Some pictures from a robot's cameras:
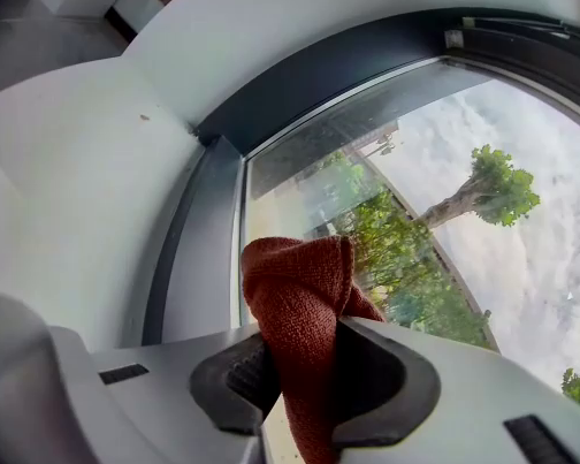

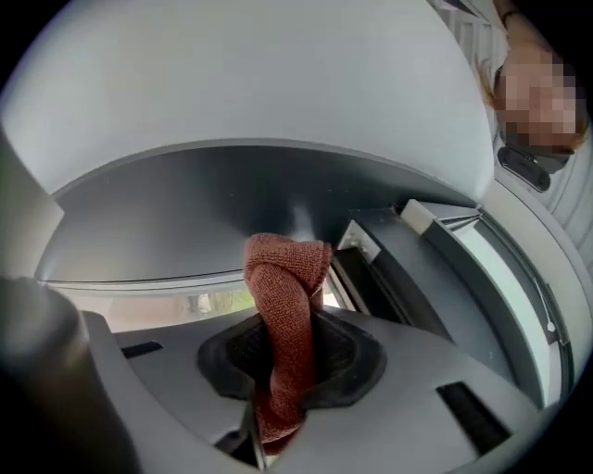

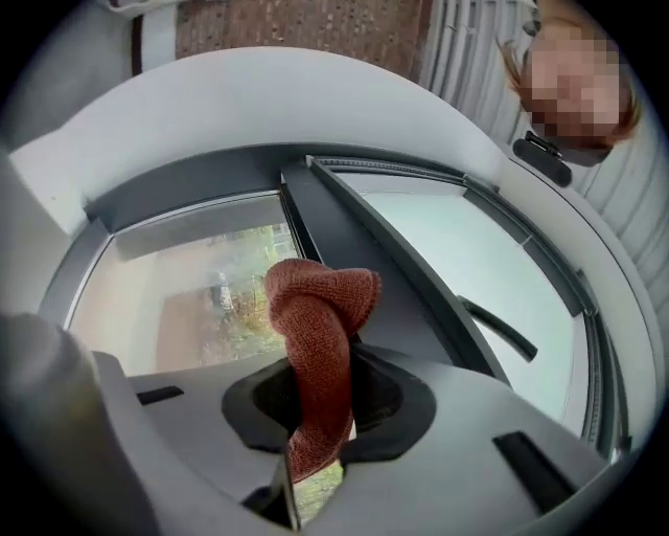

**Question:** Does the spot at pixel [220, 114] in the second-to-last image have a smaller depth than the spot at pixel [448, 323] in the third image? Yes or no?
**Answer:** yes

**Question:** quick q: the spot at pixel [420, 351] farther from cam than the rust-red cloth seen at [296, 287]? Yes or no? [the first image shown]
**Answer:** no

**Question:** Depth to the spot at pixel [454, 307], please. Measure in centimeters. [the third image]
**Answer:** 10.5

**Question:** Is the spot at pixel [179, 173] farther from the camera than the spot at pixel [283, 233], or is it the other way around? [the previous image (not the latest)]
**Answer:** spot at pixel [283, 233]

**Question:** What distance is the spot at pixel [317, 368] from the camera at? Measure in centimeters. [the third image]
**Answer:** 7.2

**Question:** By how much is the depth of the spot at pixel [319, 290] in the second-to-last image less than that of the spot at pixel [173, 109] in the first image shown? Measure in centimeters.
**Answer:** 21.3

